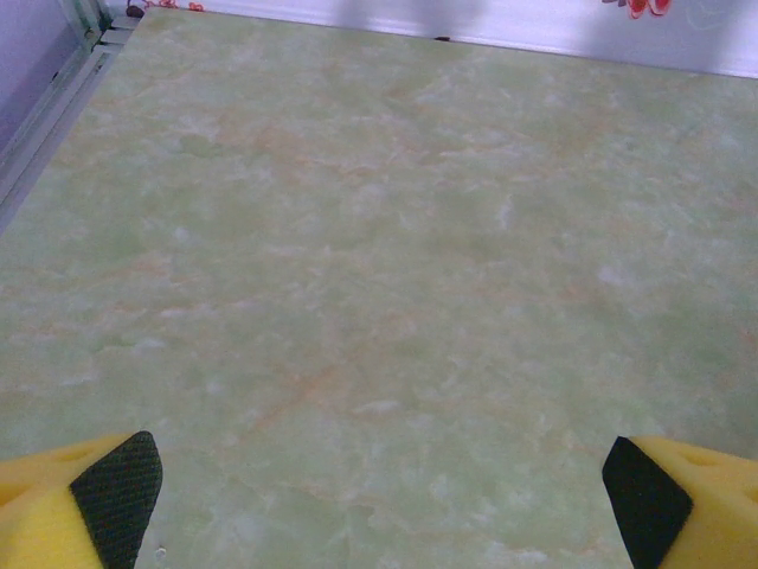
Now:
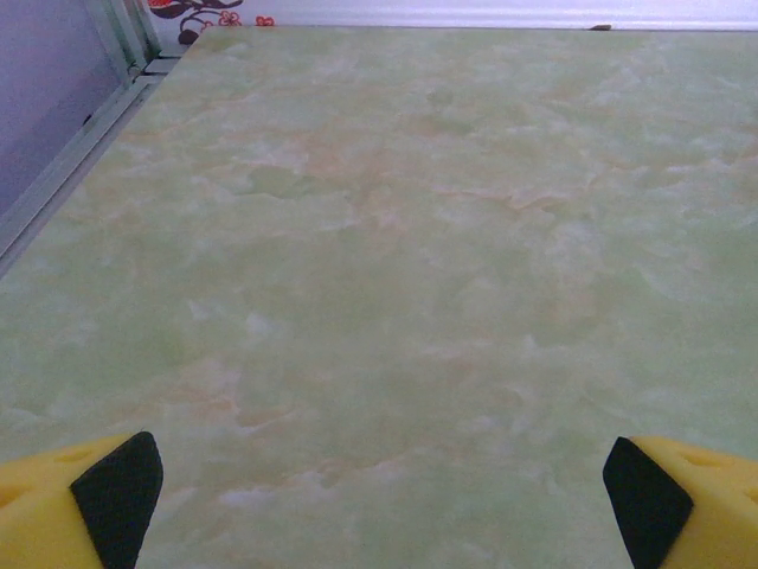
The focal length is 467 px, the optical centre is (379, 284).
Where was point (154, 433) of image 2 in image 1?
[126, 284]
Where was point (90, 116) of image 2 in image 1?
[58, 72]
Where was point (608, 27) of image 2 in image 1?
[447, 39]
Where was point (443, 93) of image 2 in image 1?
[318, 85]
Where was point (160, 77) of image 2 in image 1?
[114, 48]
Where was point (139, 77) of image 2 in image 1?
[96, 46]
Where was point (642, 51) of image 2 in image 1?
[462, 62]
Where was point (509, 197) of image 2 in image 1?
[340, 165]
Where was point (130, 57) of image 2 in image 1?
[86, 23]
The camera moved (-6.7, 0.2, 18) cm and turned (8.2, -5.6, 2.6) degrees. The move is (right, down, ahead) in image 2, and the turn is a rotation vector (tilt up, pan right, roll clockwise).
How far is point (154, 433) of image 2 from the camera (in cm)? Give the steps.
Match in image 1: (126, 284)
Lens distortion: small
With the camera's turn undone = (126, 284) rotated by (-8.2, 5.6, -2.6) degrees = (181, 360)
Parallax in y = 360 − 433 = -73 px
Pixels from centre = 360 − 284 = 76 px
Depth = (focal length × move down − pixels from centre × move ahead) ÷ parallax = (467 × 0.2 − 76 × 18) ÷ (-73) = (93.4 − 1368) ÷ (-73) = -1274.6 ÷ (-73) = 17.5 cm
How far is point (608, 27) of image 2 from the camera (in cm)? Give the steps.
Match in image 1: (447, 39)
Lens distortion: small
With the camera's turn undone = (447, 39) rotated by (-8.2, 5.6, -2.6) degrees = (479, 112)
Parallax in x = 479 − 608 = -129 px
Pixels from centre = 479 − 379 = 100 px
Depth = (focal length × move right − pixels from centre × move ahead) ÷ parallax = (467 × (-6.7) − 100 × 18) ÷ (-129) = (-3128.9 − 1800) ÷ (-129) = -4928.9 ÷ (-129) = 38.2 cm
